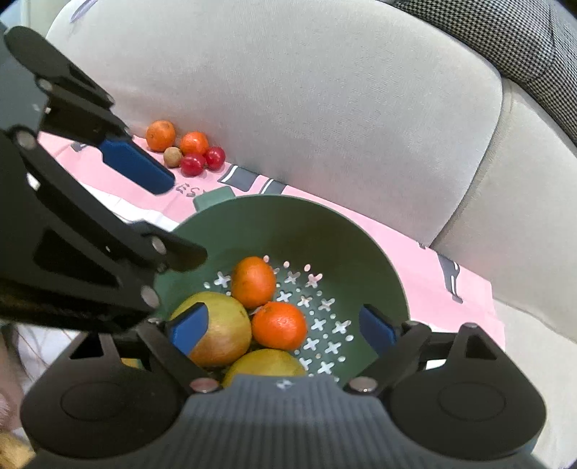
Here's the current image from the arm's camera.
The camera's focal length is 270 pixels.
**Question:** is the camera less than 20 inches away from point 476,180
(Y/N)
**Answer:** Y.

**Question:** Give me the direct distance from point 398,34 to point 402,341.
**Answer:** 13.3 inches.

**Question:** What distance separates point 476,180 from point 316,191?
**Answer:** 8.7 inches.

